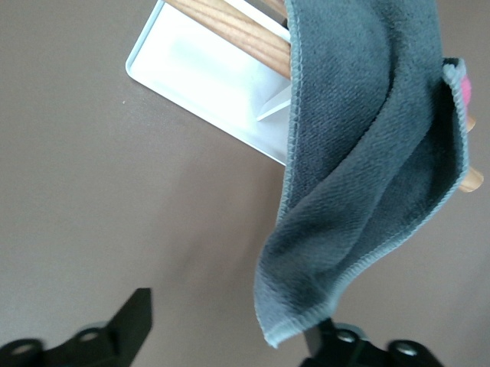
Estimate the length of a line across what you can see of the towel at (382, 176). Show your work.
True span ≈ 7.7 cm
Edges: (286, 166), (457, 185)
Span in pixels = √((457 − 286)² + (185 − 166)²) = 172 px
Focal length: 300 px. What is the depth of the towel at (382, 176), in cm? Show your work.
Distance from the camera = focal length × true span ÷ span in pixels = 300 × 7.7 ÷ 172 = 13.4 cm
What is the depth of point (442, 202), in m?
0.135
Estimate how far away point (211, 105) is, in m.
0.260
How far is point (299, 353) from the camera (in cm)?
31.5
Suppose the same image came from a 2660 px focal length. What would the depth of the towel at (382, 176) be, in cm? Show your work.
Distance from the camera = focal length × true span ÷ span in pixels = 2660 × 7.7 ÷ 172 = 119.1 cm
